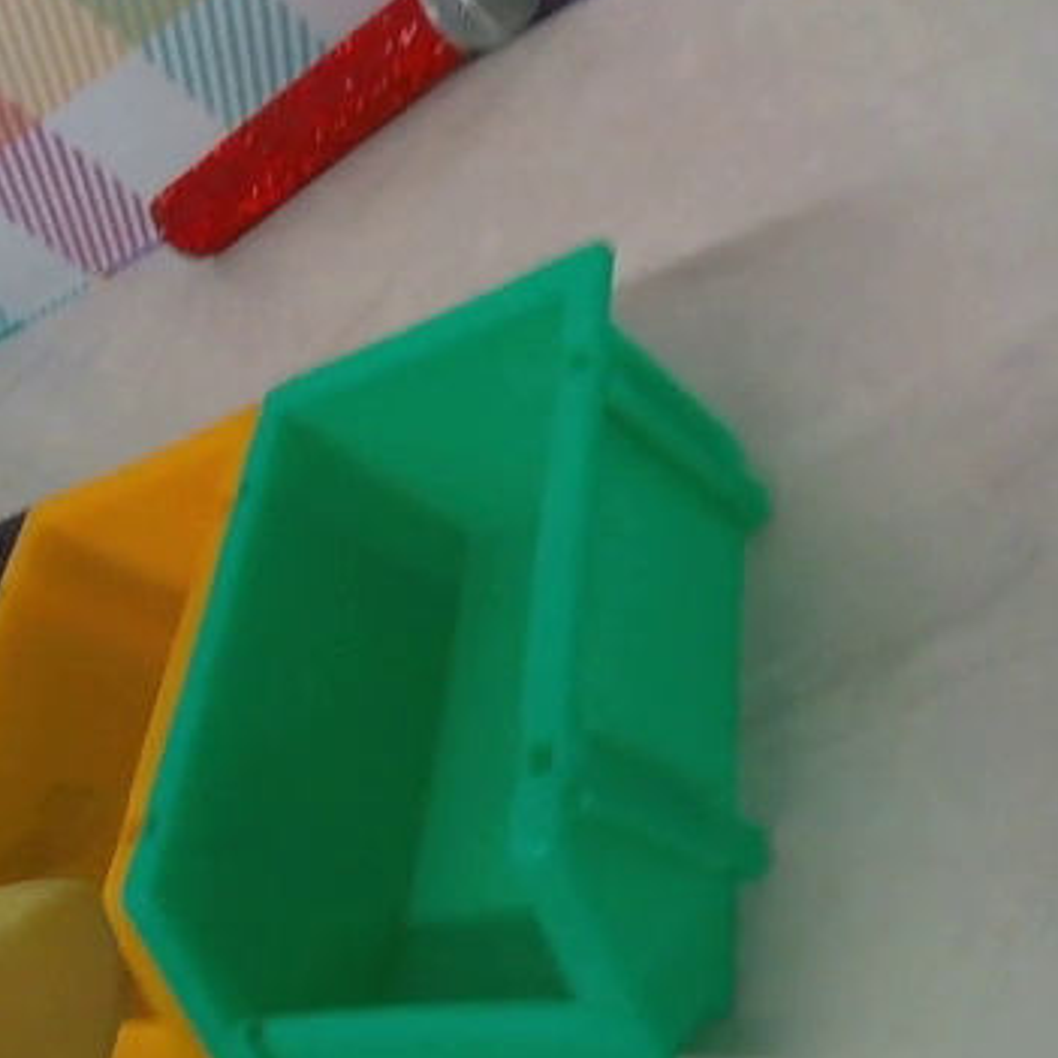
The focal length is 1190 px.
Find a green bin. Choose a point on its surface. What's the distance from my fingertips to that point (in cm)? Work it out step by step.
Where the fingertips would meet: pixel (701, 939), depth ≈ 9.3 cm
Green bin: pixel (444, 857), depth ≈ 31.3 cm
Ahead = object depth - fingertip depth = 31.3 - 9.3 = 22.0 cm
Right of the fingertips ≈ -6.4 cm
Down from the fingertips ≈ 6.2 cm
Total distance = √(ahead² + right² + down²) = √(22.0² + (-6.4)² + 6.2²) = 23.7 cm
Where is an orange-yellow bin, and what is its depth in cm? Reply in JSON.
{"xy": [37, 782], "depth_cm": 35.9}
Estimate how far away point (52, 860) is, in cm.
35.7
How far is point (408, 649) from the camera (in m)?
0.337
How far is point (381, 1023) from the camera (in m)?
0.244
